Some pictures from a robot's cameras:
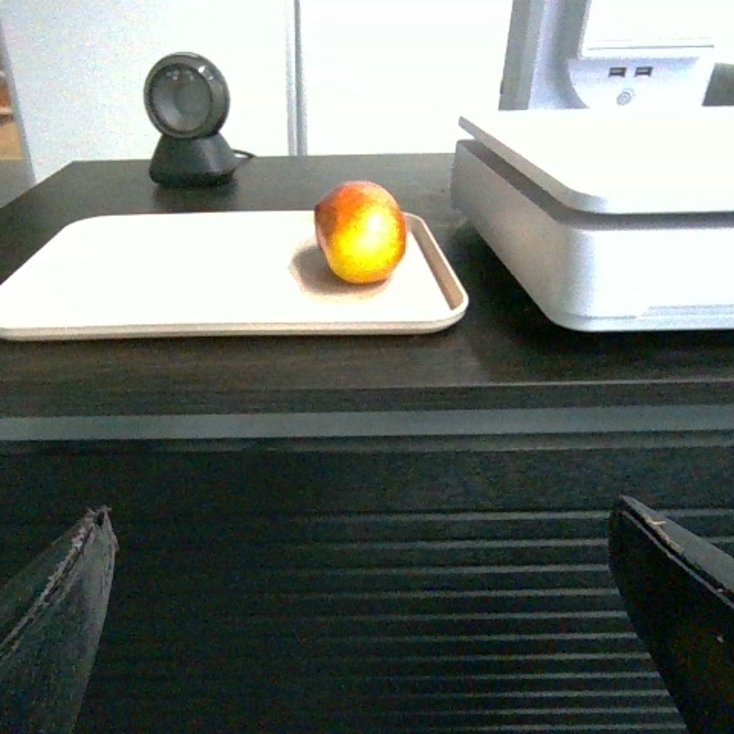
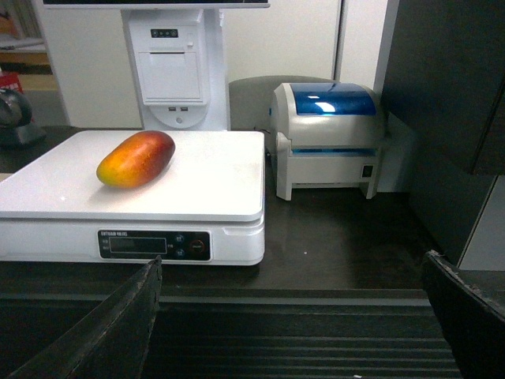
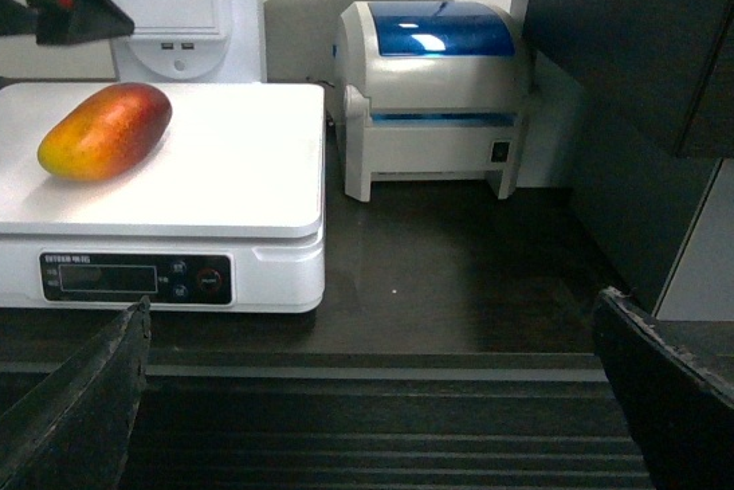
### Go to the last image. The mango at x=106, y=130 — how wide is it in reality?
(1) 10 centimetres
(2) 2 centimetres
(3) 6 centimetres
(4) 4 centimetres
3

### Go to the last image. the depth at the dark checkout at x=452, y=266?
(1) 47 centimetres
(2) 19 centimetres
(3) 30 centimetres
1

